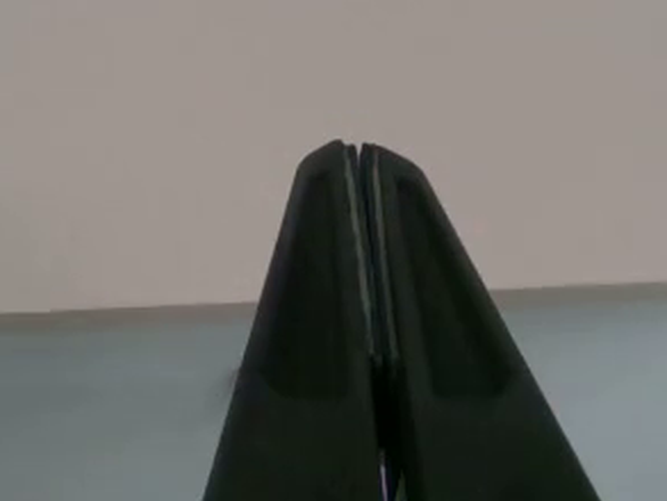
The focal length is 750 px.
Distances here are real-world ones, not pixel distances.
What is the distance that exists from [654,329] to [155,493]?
409 mm

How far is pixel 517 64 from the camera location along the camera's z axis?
472 mm

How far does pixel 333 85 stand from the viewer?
456mm

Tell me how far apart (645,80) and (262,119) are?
0.792 ft

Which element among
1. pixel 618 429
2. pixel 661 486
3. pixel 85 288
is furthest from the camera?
pixel 661 486

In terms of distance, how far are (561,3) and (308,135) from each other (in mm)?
217

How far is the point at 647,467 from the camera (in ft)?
2.056

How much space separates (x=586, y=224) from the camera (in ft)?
1.312

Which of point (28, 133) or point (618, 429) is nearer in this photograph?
point (28, 133)

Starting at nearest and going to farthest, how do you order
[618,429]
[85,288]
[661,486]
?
[85,288] < [618,429] < [661,486]

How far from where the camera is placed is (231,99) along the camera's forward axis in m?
0.445

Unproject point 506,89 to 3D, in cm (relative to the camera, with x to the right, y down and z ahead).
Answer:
(10.6, -10.0, 45.8)

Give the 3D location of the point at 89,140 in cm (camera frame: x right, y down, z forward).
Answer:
(-14.2, -6.5, 42.1)

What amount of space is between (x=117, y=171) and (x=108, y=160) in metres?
0.010

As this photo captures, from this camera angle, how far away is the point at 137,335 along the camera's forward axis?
0.392 metres

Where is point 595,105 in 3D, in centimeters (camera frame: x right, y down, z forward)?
(15.8, -8.9, 45.2)

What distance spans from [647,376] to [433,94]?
8.62 inches

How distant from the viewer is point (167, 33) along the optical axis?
0.478m

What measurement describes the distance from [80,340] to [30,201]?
8.0 cm

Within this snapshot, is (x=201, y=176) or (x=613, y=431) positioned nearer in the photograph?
(x=201, y=176)

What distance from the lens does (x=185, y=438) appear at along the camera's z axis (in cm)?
53.2

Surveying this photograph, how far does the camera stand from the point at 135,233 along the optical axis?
0.386 metres

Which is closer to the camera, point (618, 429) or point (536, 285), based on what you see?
point (536, 285)
